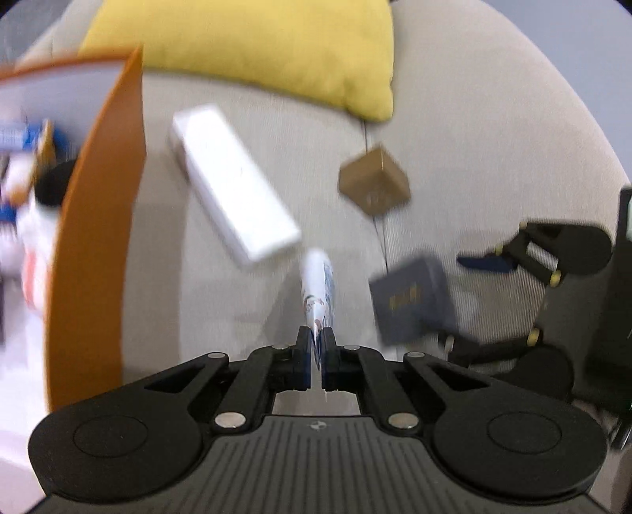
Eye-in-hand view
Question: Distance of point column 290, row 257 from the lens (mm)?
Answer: Approx. 244 mm

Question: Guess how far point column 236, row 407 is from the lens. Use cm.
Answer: Approx. 6.5 cm

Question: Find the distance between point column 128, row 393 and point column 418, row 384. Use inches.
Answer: Approx. 3.3 in

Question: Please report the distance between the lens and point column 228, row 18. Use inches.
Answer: Approx. 8.3 in

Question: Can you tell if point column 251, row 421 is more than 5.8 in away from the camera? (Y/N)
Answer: N

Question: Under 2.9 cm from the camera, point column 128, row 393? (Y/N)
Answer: N

